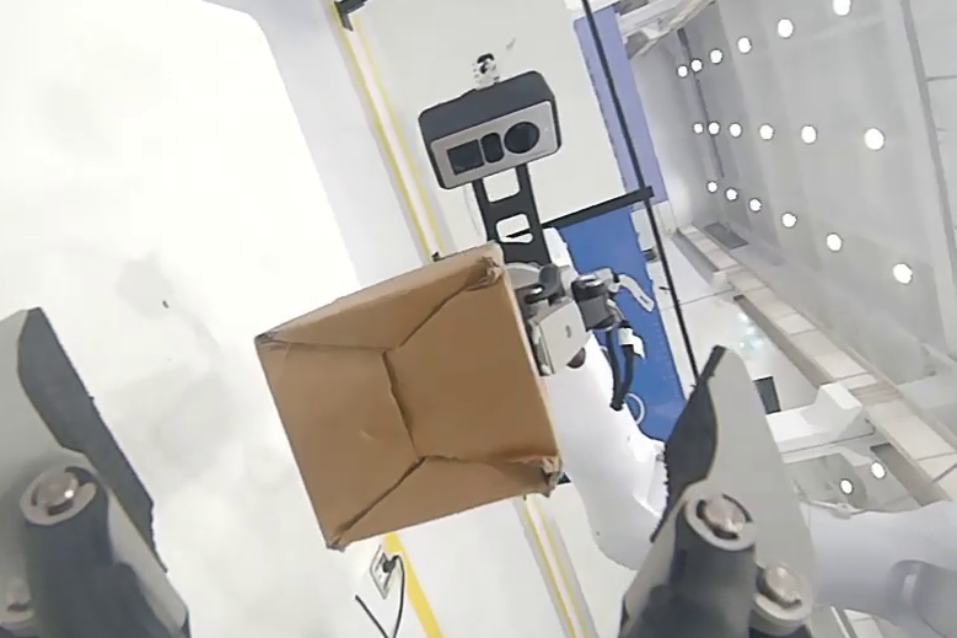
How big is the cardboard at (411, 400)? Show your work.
True size ≈ 8.6 cm
Endpoints: (289, 438), (533, 363)
Apparent size = √((533 − 289)² + (438 − 363)²) = 255 px
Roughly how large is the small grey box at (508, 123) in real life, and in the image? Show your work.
True size ≈ 6.5 cm
Endpoints: (428, 151), (555, 107)
Apparent size = √((555 − 428)² + (151 − 107)²) = 134 px
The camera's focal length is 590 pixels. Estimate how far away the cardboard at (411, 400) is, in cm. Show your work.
Depth = focal length × true size / apparent size = 590 × 8.6 / 255 = 19.9 cm
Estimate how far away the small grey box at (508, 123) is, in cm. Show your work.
Depth = focal length × true size / apparent size = 590 × 6.5 / 134 = 28.6 cm
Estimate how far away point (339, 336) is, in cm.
19.5
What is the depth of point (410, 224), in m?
3.20
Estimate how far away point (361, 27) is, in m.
3.01
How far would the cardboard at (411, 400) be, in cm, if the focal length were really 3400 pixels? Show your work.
Depth = focal length × true size / apparent size = 3400 × 8.6 / 255 = 114.7 cm
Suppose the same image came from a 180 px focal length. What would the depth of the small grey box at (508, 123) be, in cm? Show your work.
Depth = focal length × true size / apparent size = 180 × 6.5 / 134 = 8.7 cm
